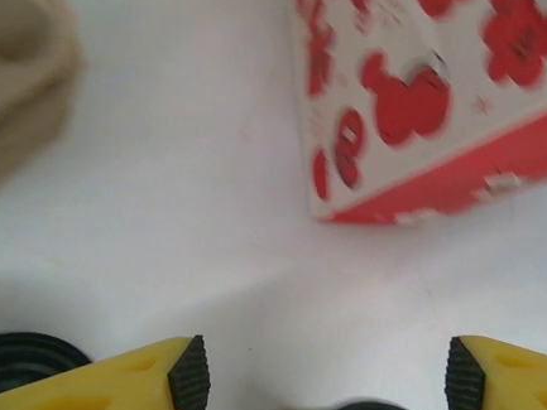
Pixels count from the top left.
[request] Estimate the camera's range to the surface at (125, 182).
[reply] 12.7 in.
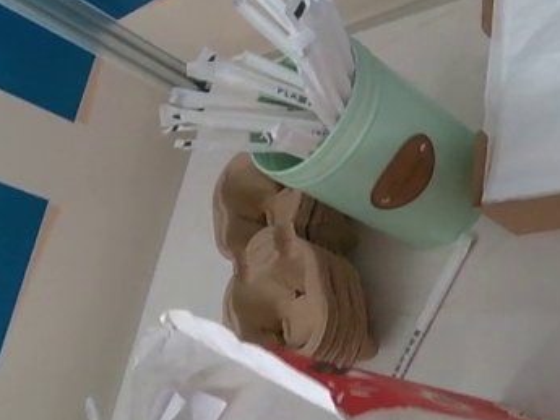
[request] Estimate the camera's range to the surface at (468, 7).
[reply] 22.5 in.
